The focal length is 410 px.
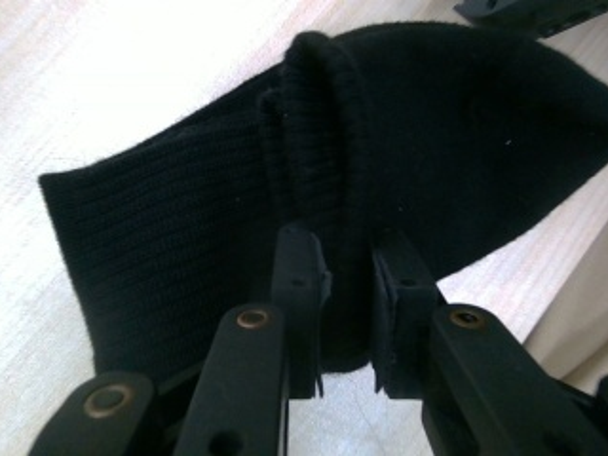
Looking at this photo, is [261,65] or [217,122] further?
[261,65]

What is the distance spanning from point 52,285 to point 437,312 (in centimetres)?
10.2

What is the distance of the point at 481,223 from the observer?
12.2cm

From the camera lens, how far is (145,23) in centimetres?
11.5

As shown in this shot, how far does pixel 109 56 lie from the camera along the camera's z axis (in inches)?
4.47

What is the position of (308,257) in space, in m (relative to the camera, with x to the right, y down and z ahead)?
(0.001, 0.006, 0.085)

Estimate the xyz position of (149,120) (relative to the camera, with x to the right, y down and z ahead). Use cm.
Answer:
(-4.5, -3.1, 11.7)

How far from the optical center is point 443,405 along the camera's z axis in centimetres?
7.1

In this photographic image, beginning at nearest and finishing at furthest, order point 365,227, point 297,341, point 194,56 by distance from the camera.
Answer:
point 297,341 → point 365,227 → point 194,56

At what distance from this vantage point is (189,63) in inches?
4.68

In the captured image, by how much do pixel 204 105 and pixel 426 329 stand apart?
8.4 centimetres

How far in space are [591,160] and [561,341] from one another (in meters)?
0.16

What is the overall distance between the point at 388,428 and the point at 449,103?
0.352ft

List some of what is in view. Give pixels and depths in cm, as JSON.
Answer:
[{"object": "black sock", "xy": [426, 122], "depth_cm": 10.4}]

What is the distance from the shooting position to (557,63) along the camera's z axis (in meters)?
0.10

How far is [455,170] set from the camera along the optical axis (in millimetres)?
112

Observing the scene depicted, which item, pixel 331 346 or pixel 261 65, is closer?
pixel 331 346

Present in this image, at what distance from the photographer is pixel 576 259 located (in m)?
0.16
